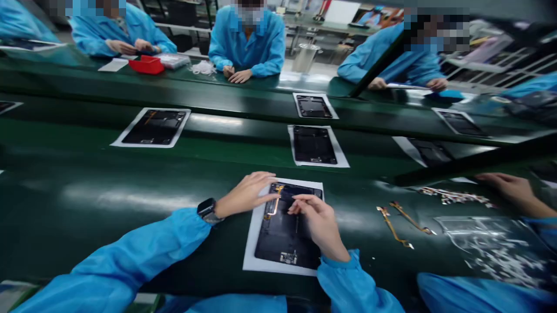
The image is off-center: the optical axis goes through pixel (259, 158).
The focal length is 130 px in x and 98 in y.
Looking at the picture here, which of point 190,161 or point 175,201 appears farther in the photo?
point 190,161

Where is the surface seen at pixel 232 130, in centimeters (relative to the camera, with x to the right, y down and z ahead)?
(-10.7, -15.2, 54.4)

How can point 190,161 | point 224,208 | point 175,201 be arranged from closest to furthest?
point 224,208, point 175,201, point 190,161

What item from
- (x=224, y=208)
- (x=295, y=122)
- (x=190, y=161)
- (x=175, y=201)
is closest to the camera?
(x=224, y=208)

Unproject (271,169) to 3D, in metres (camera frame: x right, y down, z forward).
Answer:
(0.040, 0.045, 0.432)

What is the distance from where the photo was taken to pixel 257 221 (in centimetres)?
34.3

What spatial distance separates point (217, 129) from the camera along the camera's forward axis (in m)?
0.54

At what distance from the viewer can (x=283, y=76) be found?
6.602ft

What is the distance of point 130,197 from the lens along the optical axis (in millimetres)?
353

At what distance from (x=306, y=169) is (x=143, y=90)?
937 millimetres

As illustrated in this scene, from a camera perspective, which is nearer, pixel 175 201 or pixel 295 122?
pixel 175 201

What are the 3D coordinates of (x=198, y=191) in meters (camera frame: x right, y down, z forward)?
(-0.167, 0.118, 0.373)

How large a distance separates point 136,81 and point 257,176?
36.50 inches

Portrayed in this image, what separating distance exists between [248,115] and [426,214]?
77.5 centimetres

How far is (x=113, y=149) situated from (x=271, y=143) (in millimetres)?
524

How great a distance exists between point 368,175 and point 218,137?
1.839 ft

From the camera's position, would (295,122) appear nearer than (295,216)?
No

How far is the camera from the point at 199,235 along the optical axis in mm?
255

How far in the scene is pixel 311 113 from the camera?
636mm

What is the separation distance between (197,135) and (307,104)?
1.896 feet

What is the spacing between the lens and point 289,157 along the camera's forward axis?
1.565ft

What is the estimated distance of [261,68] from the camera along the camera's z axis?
78.6 cm

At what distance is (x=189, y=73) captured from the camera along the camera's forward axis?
0.76 metres
